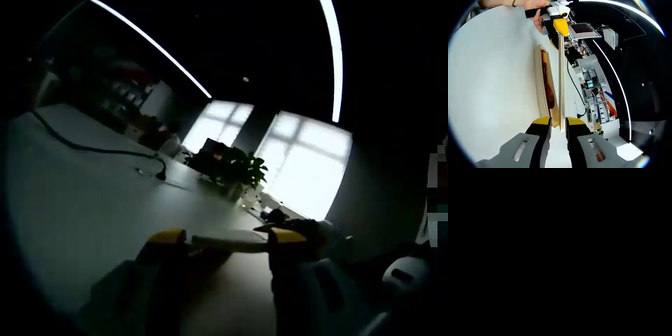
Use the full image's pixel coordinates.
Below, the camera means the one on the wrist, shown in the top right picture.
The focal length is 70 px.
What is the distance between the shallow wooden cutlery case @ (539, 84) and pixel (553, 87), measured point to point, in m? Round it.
about 0.04 m
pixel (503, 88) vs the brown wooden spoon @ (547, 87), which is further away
the brown wooden spoon @ (547, 87)
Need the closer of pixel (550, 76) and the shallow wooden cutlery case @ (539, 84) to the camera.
the shallow wooden cutlery case @ (539, 84)
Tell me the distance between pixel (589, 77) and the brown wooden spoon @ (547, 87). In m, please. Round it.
about 4.83 m
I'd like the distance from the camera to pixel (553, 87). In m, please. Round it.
about 0.20 m
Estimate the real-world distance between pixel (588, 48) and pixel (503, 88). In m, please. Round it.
about 6.08 m
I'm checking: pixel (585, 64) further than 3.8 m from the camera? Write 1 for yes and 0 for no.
1
